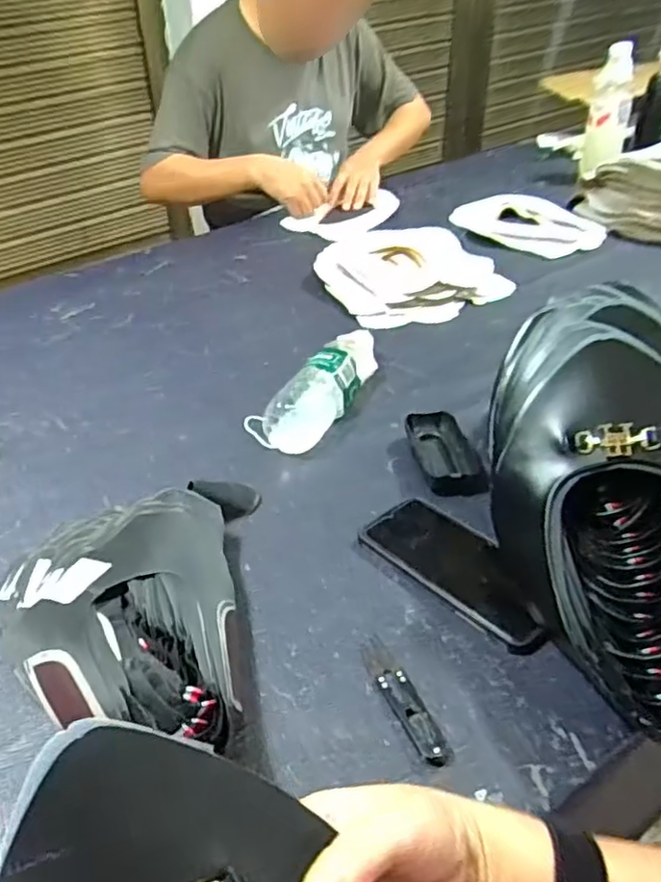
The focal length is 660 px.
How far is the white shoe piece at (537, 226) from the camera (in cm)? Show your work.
Opposite edges: (460, 206), (599, 245)
True size ≈ 25.4 cm
Apparent size = √((599 - 460)² + (245 - 206)²) = 144 px
Distance from the camera = focal length · true size / apparent size = 660 · 25.4 / 144 = 116.4 cm
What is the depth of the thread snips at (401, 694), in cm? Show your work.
Opposite edges: (367, 642), (444, 766)
True size ≈ 9.9 cm
Apparent size = √((444 - 367)² + (766 - 642)²) = 146 px
Distance from the camera = focal length · true size / apparent size = 660 · 9.9 / 146 = 44.8 cm
